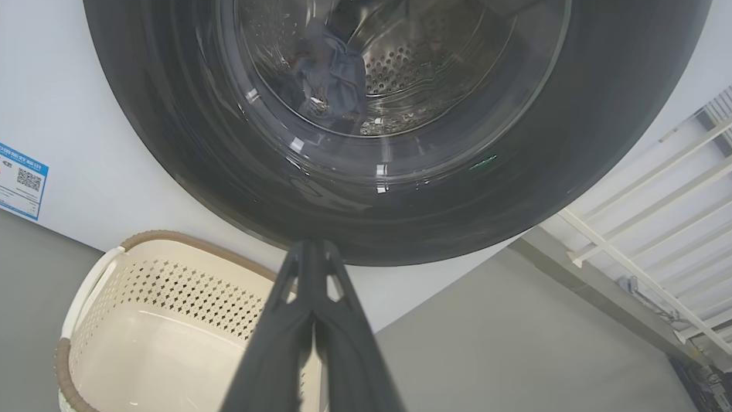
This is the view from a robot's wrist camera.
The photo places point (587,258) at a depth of 1.565 metres.
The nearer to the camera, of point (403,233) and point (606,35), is point (606,35).
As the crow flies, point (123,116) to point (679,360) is 2.289 metres.
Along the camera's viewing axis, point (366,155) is 0.410 metres out.
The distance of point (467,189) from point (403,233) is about 0.079 metres.
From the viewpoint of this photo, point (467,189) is 0.392 metres away.
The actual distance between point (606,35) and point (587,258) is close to 1.473 metres.
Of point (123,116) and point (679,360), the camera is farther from point (679,360).
